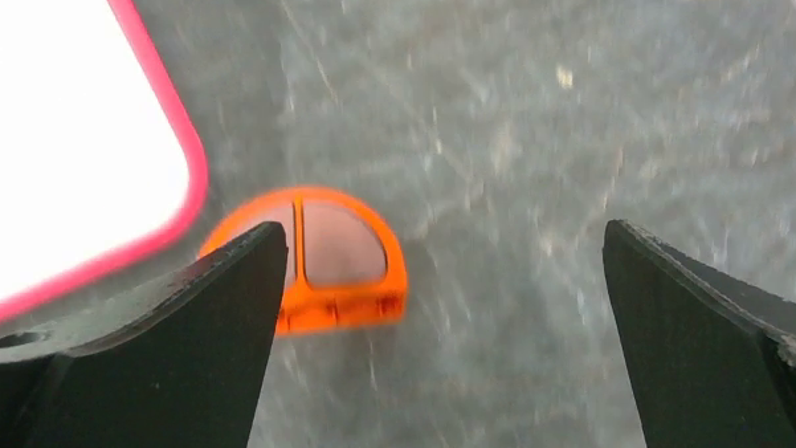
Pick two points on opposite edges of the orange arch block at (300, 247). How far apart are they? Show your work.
True size: about 4.4 cm
Edges: (293, 187), (311, 331)
Size in pixels = sqrt((311 - 293)^2 + (331 - 187)^2) = 145 px
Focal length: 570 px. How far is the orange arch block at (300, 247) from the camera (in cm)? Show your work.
Distance = focal length * true size / size in pixels = 570 * 4.4 / 145 = 17.3 cm
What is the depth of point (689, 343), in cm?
9.8
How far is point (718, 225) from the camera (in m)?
0.235
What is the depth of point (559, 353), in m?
0.201
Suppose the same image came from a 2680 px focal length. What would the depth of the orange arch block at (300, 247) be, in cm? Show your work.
Distance = focal length * true size / size in pixels = 2680 * 4.4 / 145 = 81.3 cm
